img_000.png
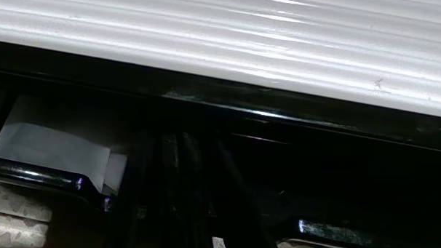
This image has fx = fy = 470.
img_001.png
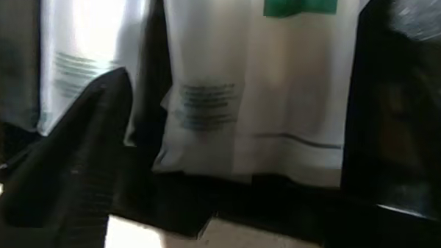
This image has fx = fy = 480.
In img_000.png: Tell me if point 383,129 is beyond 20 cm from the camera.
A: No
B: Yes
A
